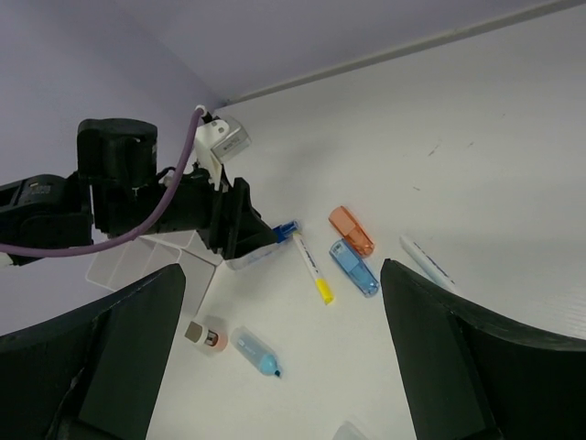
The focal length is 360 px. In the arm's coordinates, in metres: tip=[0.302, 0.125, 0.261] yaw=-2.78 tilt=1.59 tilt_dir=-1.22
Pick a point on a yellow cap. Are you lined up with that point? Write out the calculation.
Yellow cap: pixel (322, 286)
Spot straight below the gripper: (467, 398)
Error right in the image: about -0.123 m
Error up in the image: about 0.144 m
Image right, in the arm's axes = (cos(yaw), sin(yaw)) = (cos(-2.78), sin(-2.78)) = (-0.935, -0.354)
Image up, in the arm's axes = (-sin(yaw), cos(yaw)) = (0.354, -0.935)
Move = error right * image right + error up * image up = -0.123 * (-0.935, -0.354) + 0.144 * (0.354, -0.935) = (0.166, -0.091) m
Target = tip + move = (0.302, 0.125) + (0.166, -0.091) = (0.468, 0.034) m
Length of the move = sqrt(0.166^2 + (-0.091)^2) = 0.189 m
Lined up (within 0.02 m)? 0.189 >= 0.02, so no
